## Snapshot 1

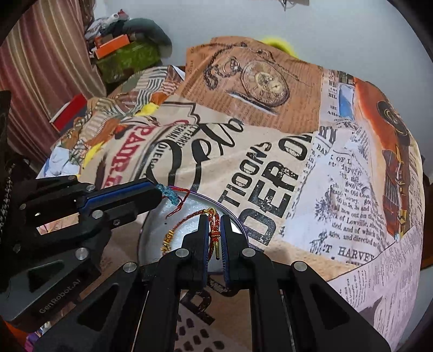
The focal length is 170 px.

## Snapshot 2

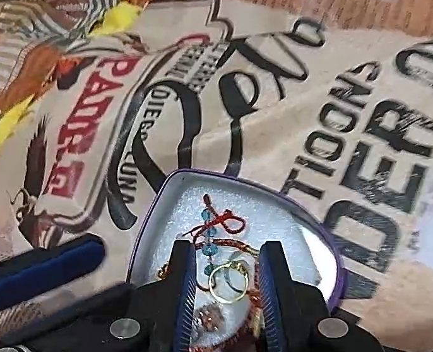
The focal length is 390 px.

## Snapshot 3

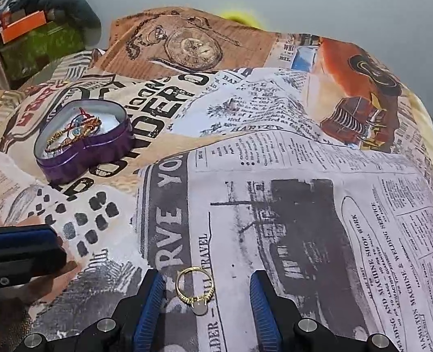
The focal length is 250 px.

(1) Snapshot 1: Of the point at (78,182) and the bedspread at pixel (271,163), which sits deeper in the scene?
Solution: the bedspread at pixel (271,163)
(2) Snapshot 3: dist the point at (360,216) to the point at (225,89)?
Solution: 0.225 metres
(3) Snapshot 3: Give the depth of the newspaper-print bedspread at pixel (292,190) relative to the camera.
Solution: 0.175 metres
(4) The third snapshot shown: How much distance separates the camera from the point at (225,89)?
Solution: 0.319 metres
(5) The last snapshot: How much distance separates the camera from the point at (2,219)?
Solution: 0.167 metres
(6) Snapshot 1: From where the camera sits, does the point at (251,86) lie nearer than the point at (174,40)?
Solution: yes
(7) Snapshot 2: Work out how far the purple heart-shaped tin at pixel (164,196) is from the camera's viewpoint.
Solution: 0.200 metres
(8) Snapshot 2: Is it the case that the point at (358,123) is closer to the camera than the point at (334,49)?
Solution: yes
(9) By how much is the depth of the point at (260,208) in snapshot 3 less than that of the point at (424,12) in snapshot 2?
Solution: 0.162 metres
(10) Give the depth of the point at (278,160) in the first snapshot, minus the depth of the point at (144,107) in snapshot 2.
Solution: -0.060 metres
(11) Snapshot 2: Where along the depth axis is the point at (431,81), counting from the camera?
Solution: 0.202 metres
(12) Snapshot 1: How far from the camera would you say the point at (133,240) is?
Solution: 0.168 metres
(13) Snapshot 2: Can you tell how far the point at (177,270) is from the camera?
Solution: 0.103 metres
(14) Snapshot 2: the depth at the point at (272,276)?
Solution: 0.100 metres
